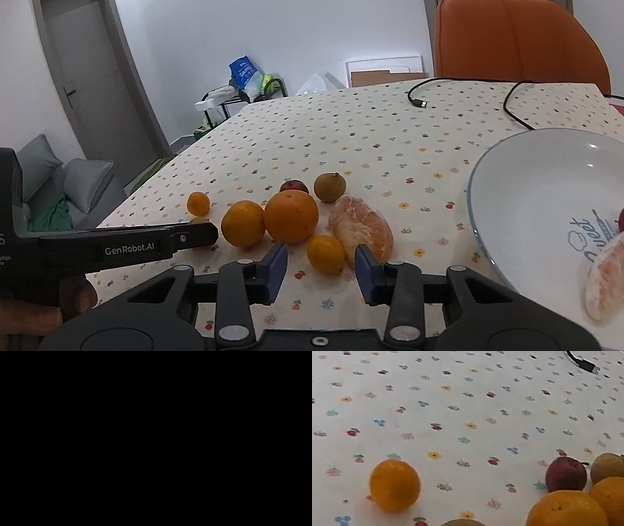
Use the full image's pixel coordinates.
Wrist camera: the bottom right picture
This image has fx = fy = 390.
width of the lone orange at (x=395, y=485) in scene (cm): 2.6
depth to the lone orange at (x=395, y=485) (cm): 18.3
